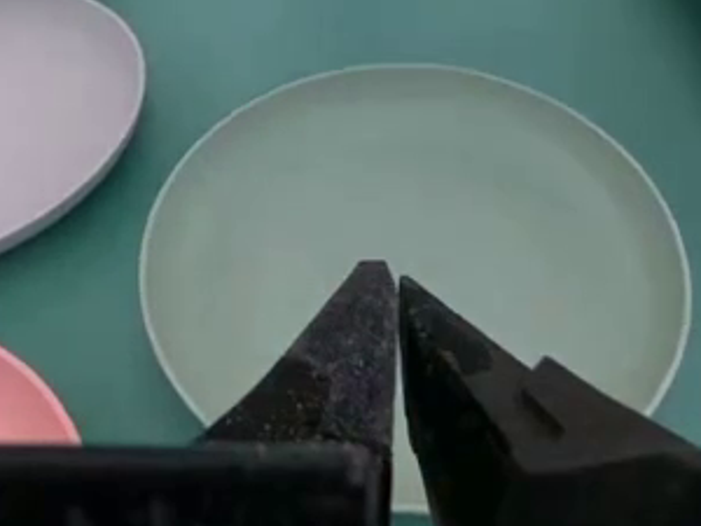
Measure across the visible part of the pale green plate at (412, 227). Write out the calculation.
True size ~ 19.6 cm
Edges: (140, 248), (679, 234)
Apparent size = sqrt((679 - 140)**2 + (248 - 234)**2) = 539 px
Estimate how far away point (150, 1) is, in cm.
43.1
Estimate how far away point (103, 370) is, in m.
0.275
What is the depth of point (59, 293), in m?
0.299
